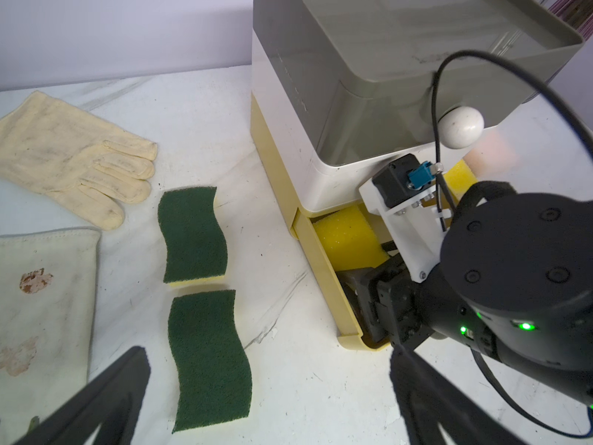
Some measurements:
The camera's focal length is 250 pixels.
- Where does the sponge @ (205, 345) sit laterally compared with the fingertips?
- It's 0.067 meters to the left.
- Estimate the sideways and vertical offset of the cream glove @ (49, 147) from the gripper's line of sight.
- Move the gripper 0.312 meters to the left and 0.013 meters up.
- Along the gripper's pointing direction, how far is the fingertip plane from the sponge @ (205, 345)?
- 0.108 meters ahead.
- How far ahead of the fingertips is the cream glove @ (49, 147), measured along the gripper's pointing direction?
- That'd be 0.294 meters.
